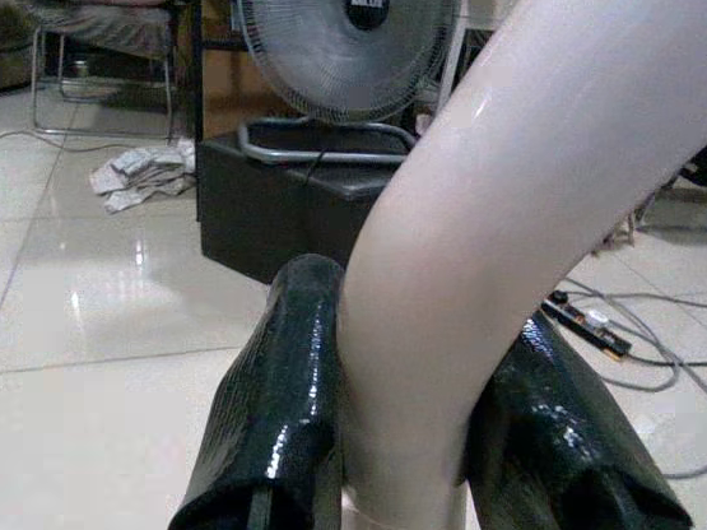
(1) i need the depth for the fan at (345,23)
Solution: ~93.6 cm
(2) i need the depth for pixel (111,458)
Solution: ~78.8 cm
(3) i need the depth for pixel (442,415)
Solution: ~6.6 cm
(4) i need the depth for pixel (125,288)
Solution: ~108.7 cm
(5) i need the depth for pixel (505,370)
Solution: ~6.2 cm
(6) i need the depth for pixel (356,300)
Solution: ~6.5 cm
